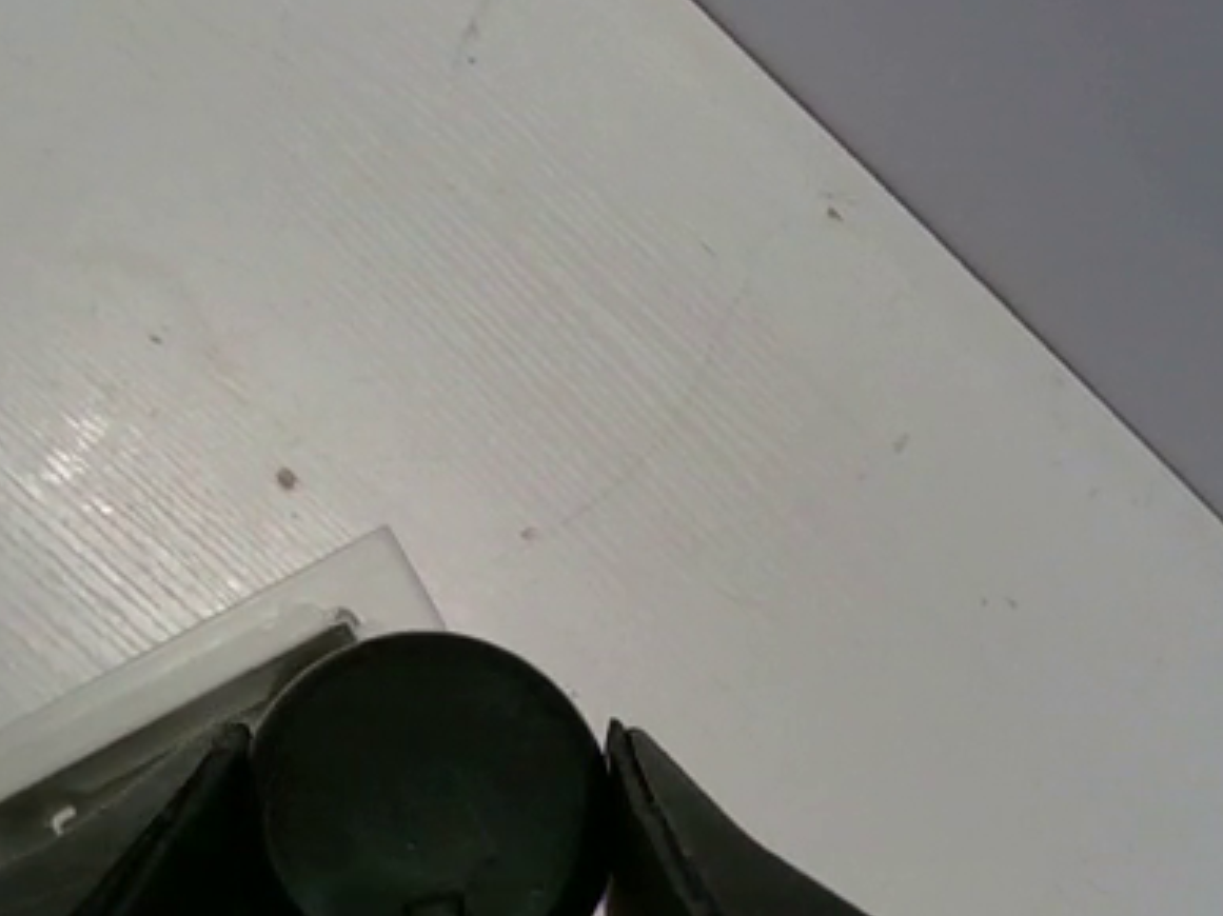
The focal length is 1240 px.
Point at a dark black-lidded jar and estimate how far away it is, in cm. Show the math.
Position in the image: (434, 807)
Edge pixels: (251, 860), (605, 860)
Size in pixels = 605 − 251 = 354 px
Physical size ≈ 3.6 cm
Depth = focal length × physical size / size in pixels = 1240 × 3.6 / 354 = 12.6 cm
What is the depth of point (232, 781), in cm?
12.8
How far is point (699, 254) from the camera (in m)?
0.402
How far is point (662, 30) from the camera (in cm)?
41.2
